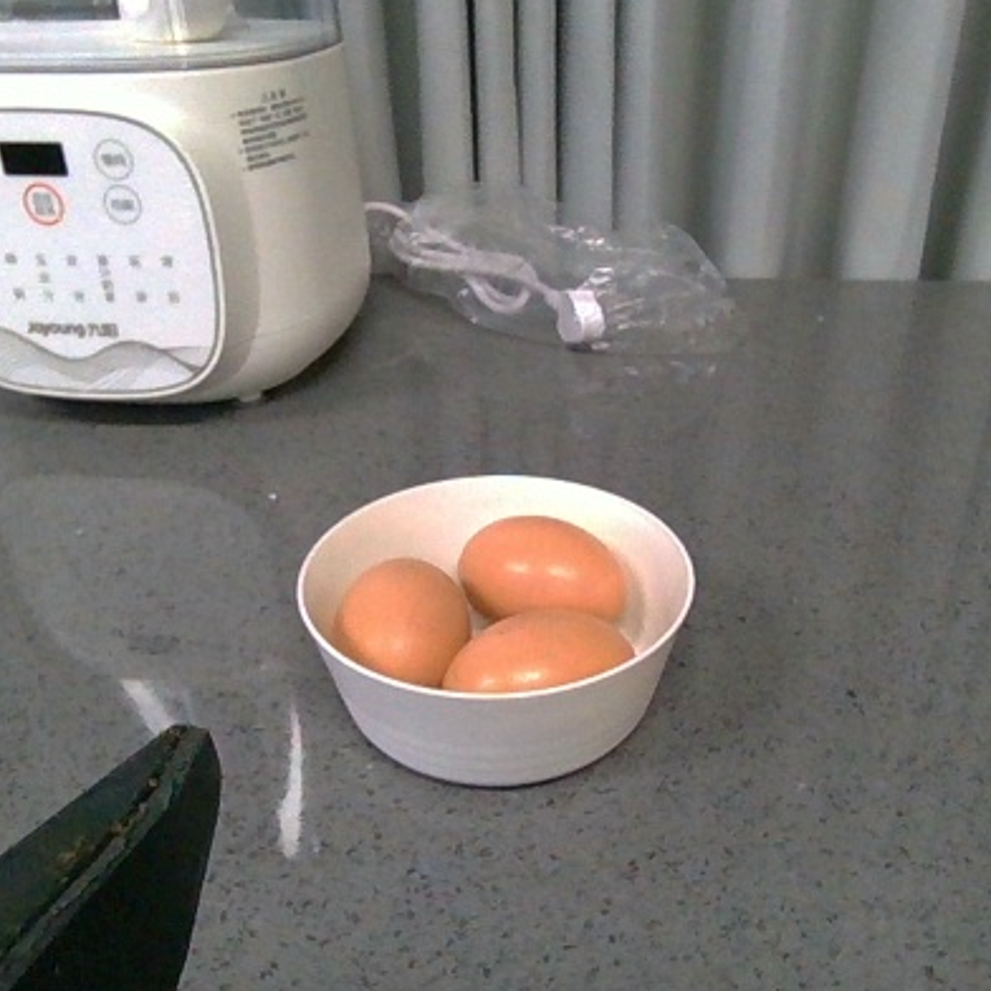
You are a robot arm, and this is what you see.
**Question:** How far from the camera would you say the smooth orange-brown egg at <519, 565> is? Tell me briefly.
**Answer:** Somewhere near 327 mm.

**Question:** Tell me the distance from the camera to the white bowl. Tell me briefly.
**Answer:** 269 mm, roughly.

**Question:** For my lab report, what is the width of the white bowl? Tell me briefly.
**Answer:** roughly 110 mm

